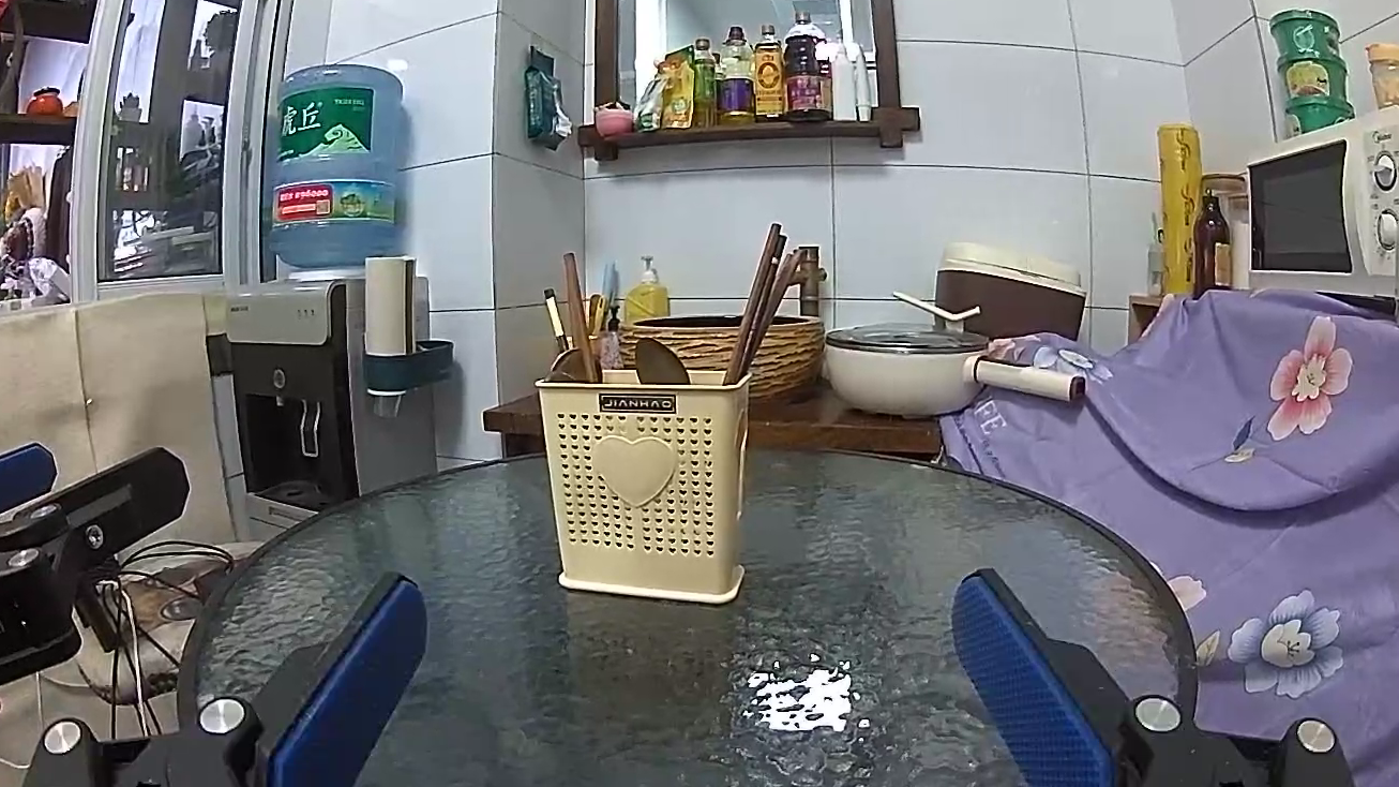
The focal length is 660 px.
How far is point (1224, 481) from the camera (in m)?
0.606
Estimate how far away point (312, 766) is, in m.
0.070
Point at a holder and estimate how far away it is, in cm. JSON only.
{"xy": [649, 480], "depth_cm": 44.1}
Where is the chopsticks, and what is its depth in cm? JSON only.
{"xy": [760, 303], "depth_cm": 47.0}
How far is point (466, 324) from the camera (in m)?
1.228
